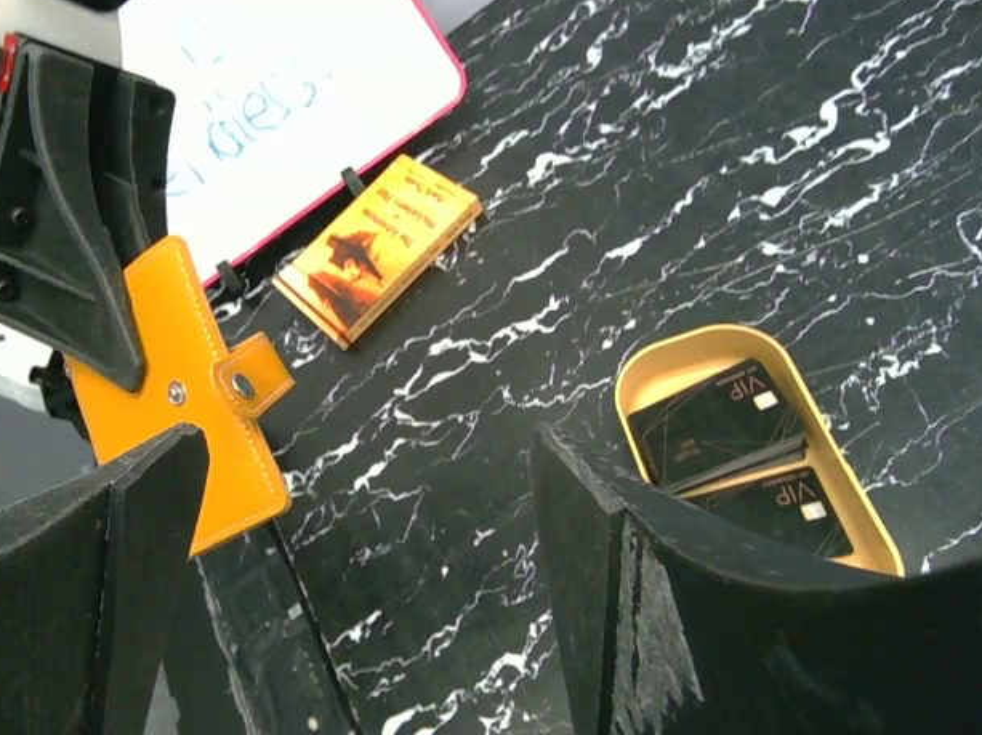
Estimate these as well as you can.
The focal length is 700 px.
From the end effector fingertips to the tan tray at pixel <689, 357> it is 34.9 cm.
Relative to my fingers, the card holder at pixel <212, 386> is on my left.
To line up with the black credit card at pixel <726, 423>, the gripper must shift right.
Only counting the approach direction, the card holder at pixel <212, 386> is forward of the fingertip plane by 5.8 cm.
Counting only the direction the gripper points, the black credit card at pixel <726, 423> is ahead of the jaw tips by 14.9 cm.
